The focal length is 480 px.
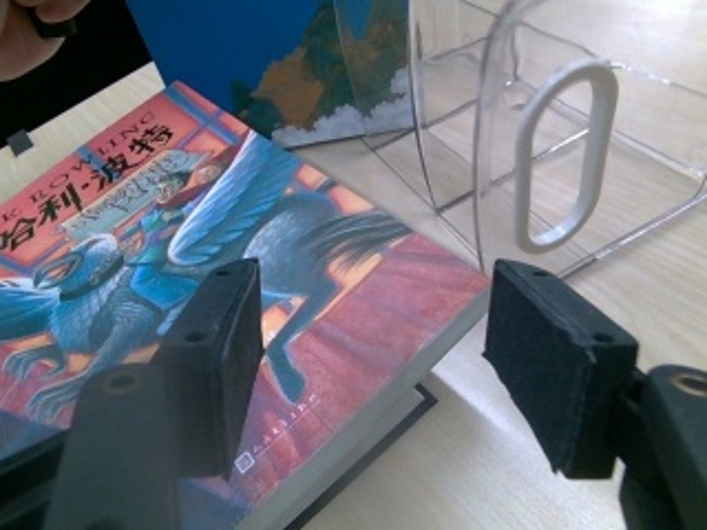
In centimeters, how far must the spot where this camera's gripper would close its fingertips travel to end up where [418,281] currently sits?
5.7

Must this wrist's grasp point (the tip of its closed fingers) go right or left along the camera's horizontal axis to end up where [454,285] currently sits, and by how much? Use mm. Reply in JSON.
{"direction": "right", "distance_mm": 30}

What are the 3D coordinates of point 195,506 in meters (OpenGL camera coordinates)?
(-0.046, -0.070, -0.137)

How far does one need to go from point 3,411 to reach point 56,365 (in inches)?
0.95

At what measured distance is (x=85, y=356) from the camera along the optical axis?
0.601 ft

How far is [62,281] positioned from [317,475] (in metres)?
0.150

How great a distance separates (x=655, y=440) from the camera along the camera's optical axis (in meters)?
0.064

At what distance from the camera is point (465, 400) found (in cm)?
21.5

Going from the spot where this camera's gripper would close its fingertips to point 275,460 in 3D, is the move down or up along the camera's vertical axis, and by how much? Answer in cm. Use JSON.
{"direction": "down", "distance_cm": 5.1}

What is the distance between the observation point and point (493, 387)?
21.6 cm

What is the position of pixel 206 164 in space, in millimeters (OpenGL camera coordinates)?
(-75, 51, -240)

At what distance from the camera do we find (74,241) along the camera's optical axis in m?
0.230

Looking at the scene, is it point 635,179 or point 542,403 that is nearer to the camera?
point 542,403

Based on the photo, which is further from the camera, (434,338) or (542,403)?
(434,338)

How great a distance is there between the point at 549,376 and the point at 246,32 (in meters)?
0.296

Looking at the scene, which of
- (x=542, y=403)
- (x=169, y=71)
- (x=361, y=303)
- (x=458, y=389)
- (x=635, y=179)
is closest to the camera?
(x=542, y=403)

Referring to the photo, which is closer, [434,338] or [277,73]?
[434,338]

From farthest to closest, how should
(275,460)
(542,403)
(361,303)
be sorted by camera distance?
(361,303), (275,460), (542,403)

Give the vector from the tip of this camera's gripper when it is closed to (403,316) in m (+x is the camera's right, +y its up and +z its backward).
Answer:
(0.012, -0.011, -0.048)

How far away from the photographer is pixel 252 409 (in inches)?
6.00

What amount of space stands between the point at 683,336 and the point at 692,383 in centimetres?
17.6

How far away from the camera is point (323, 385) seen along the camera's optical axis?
0.152 m

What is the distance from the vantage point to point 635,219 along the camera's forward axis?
257mm

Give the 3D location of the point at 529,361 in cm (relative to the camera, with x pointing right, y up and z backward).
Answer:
(3.2, -1.7, -8.8)

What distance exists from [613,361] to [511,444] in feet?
0.470

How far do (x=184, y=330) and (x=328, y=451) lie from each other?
0.087 m

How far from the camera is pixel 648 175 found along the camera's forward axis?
0.901 ft
